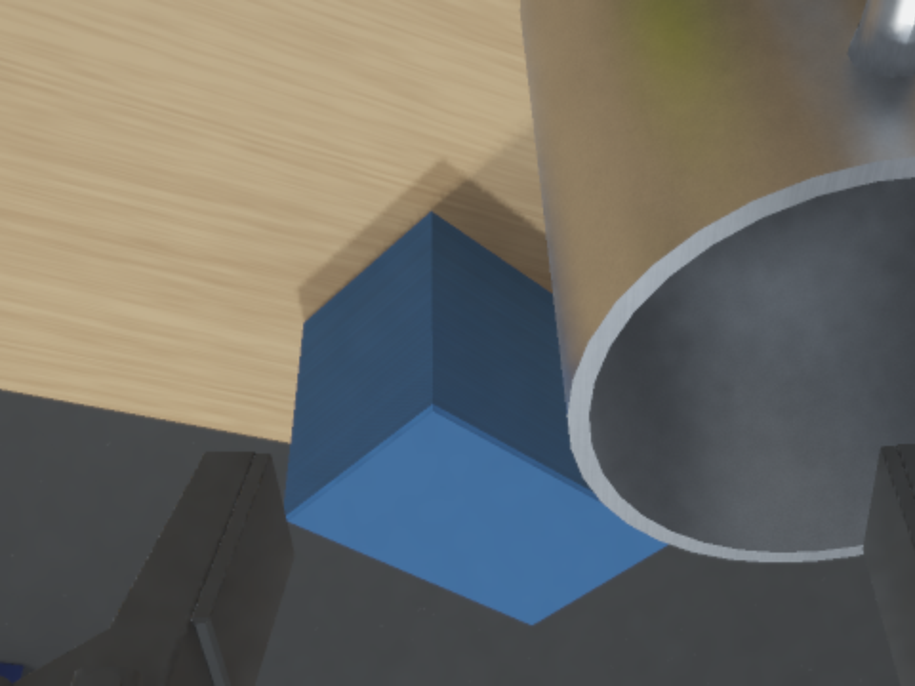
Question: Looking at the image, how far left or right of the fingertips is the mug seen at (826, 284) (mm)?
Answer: right by 50

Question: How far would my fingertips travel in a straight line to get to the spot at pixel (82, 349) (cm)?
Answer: 18.6

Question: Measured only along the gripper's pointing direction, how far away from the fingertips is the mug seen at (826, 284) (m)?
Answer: 0.079

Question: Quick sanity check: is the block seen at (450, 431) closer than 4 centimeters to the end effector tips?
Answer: No.

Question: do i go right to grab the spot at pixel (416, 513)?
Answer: No.

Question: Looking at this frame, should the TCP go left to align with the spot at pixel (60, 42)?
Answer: Yes.

